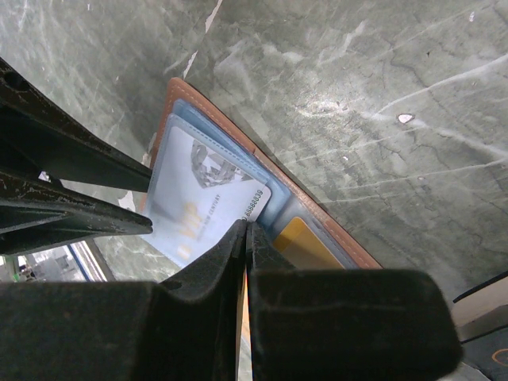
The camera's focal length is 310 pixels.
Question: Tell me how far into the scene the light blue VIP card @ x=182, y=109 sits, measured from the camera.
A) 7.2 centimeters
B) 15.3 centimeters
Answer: B)

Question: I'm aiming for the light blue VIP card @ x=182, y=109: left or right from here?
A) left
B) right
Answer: A)

